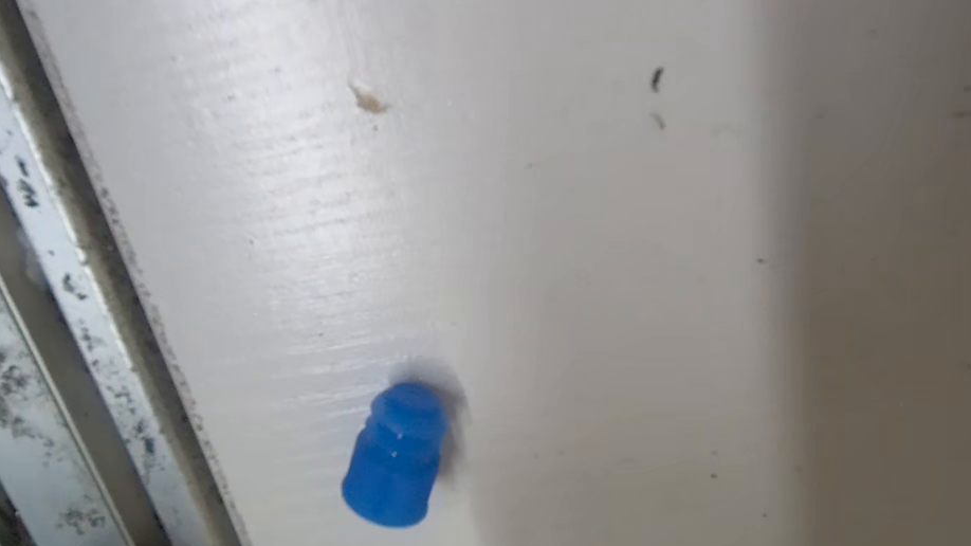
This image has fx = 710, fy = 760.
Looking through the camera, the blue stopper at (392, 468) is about 4.8 in away.
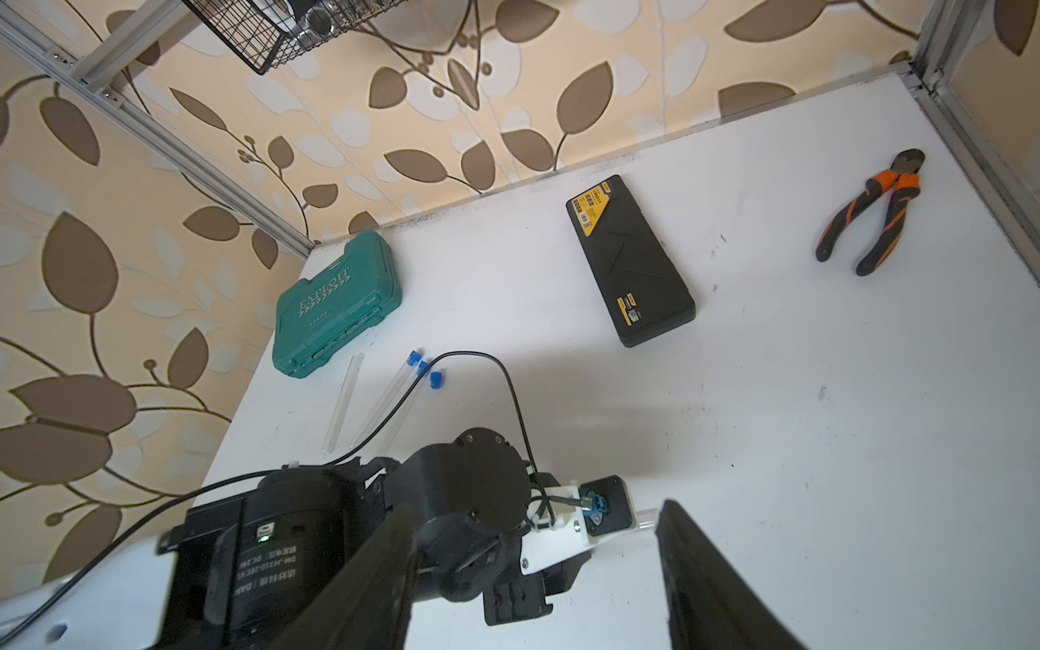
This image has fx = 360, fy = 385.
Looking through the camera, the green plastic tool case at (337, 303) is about 25.3 in away.
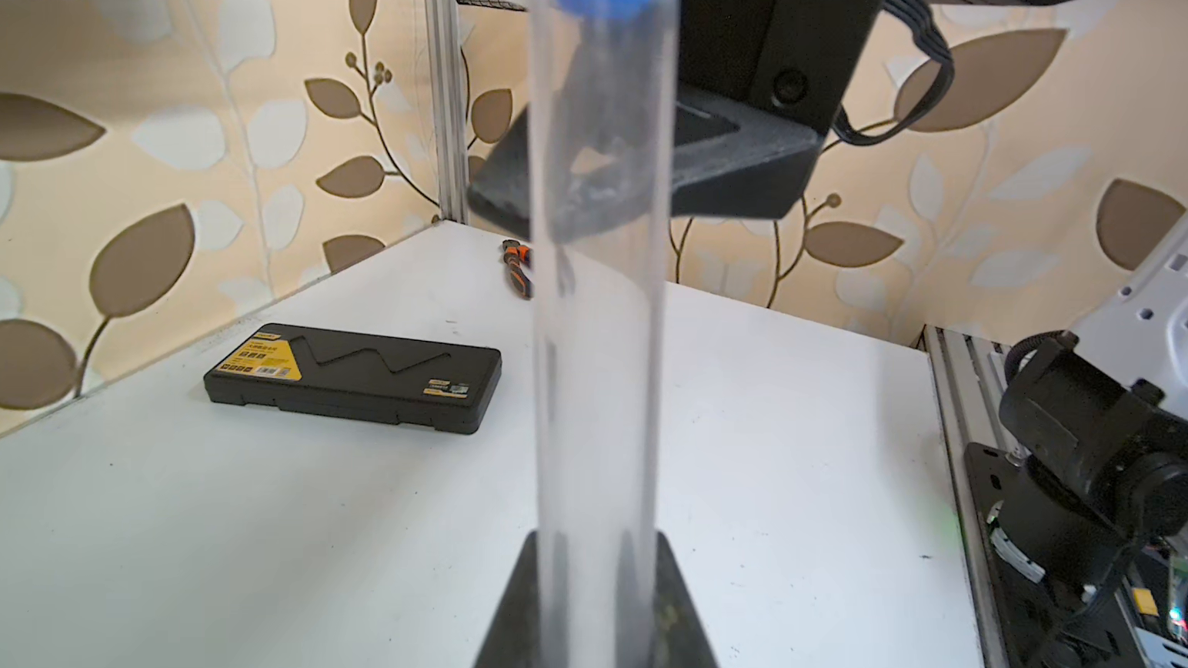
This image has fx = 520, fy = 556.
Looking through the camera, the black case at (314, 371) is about 18.2 in away.
